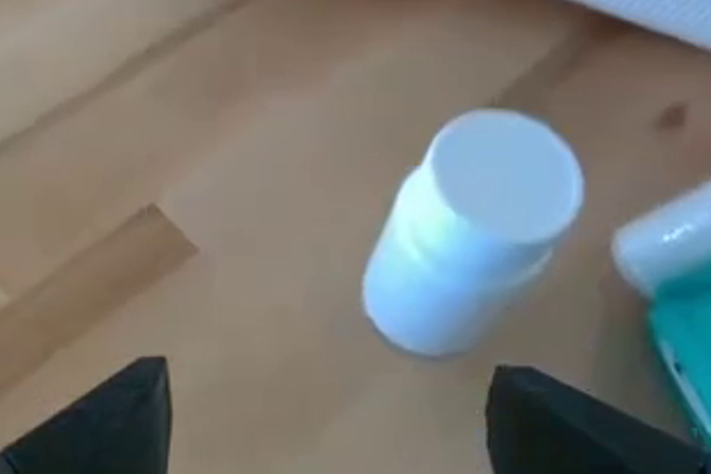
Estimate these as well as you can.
Looking at the picture, what's the actual width of the small white bottle at 488,203? Reply in plain English. Answer: Maybe 3.7 centimeters.
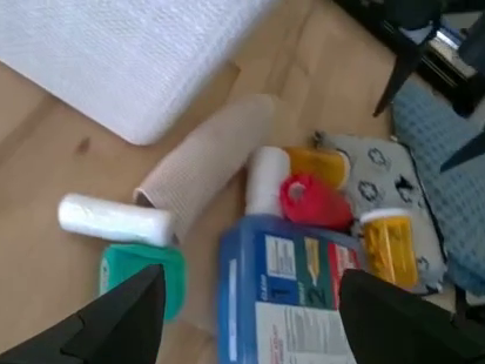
Looking at the picture, what's the actual width of the white tube at 95,217? Reply in plain English. Answer: Maybe 2.5 centimeters.
